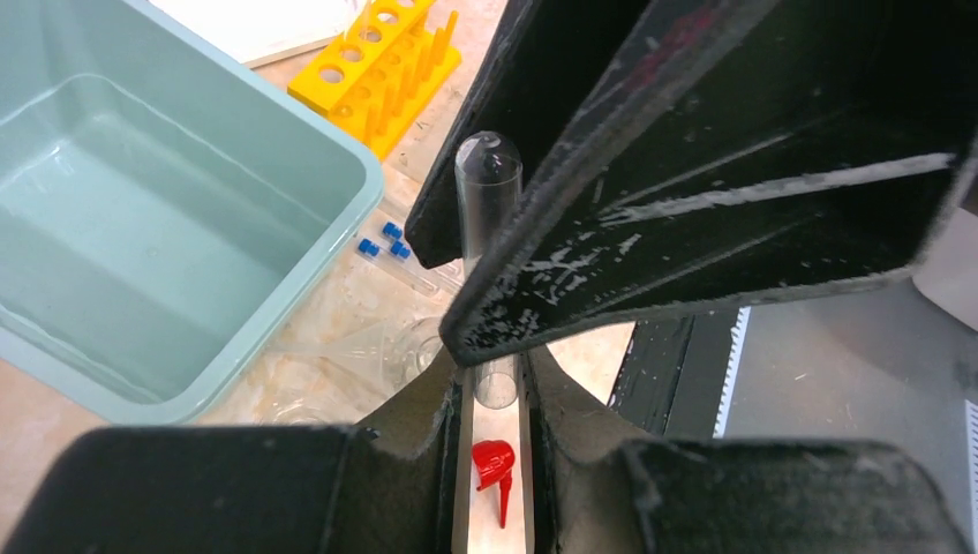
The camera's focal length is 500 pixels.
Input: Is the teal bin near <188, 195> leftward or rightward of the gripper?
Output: Left!
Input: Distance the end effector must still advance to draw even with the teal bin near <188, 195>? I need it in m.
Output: It's 0.249 m.
